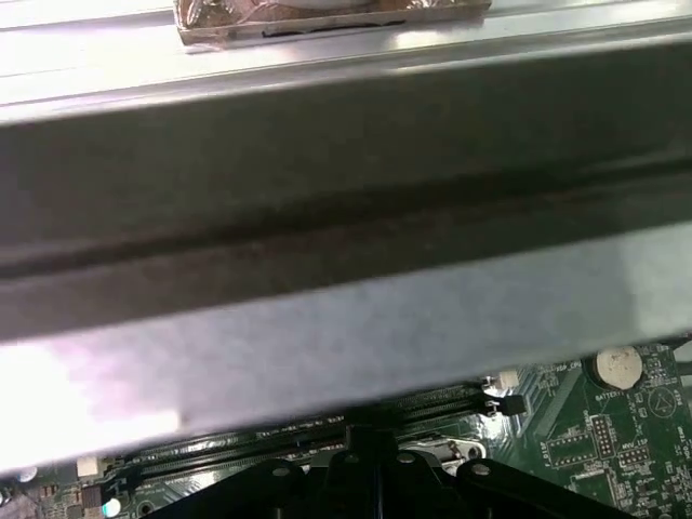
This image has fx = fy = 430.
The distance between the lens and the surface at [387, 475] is 10.6 cm.
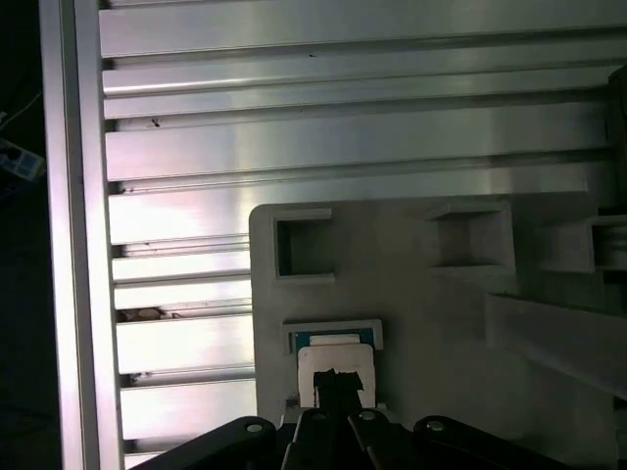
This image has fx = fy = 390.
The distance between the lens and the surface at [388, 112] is 24.7 cm.
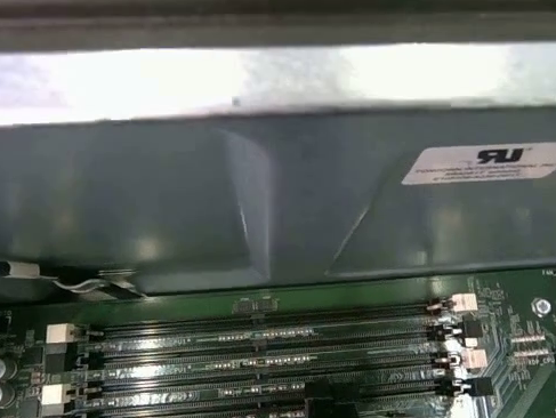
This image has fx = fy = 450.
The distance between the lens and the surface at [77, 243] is 12.6 cm.
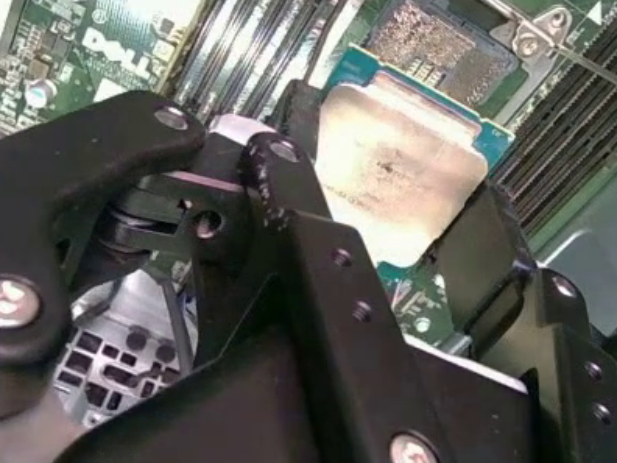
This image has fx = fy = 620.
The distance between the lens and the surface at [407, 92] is 13.6 cm.
